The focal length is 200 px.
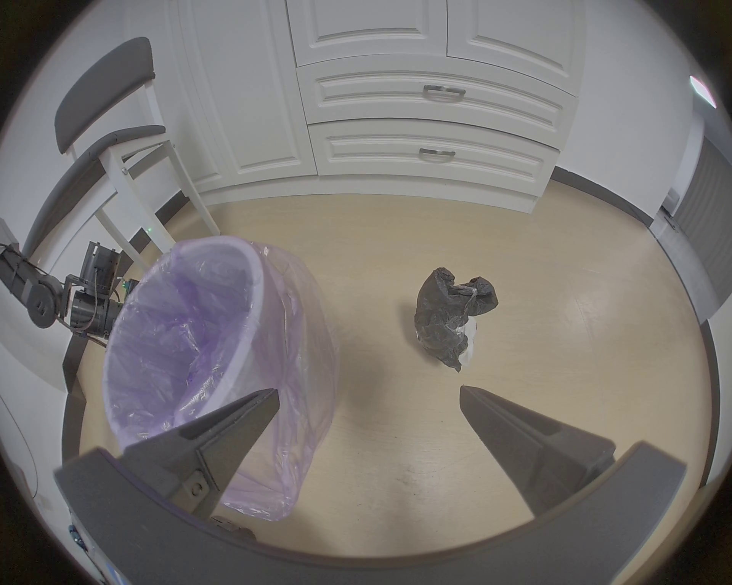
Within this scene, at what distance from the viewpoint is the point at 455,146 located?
0.471m

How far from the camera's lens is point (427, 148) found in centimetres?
49.8

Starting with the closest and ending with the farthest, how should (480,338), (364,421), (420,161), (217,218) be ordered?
1. (364,421)
2. (480,338)
3. (420,161)
4. (217,218)

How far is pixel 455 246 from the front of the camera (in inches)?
19.60

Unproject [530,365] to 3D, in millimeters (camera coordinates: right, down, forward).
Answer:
(318, 141, 300)

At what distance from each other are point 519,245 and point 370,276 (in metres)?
0.457

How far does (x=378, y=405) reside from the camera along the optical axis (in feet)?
0.972

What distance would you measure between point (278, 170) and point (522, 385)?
945 mm

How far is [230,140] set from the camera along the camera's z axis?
0.525m

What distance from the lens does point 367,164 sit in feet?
1.906

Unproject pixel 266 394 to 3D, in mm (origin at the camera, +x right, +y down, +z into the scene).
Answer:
(-45, 46, 78)

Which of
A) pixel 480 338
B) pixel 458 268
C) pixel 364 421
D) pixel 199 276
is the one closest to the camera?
pixel 199 276

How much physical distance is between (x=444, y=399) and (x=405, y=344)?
119mm

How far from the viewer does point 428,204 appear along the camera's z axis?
0.625m

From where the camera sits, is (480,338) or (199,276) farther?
(480,338)

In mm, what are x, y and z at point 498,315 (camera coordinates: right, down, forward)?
(279, 49, 370)

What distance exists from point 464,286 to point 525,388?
10.17 inches

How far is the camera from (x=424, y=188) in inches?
24.48

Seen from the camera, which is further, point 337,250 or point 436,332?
point 337,250

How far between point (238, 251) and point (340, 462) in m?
0.323

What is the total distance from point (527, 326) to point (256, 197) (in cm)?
105.4

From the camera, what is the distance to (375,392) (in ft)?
1.016

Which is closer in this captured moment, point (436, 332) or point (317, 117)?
point (436, 332)
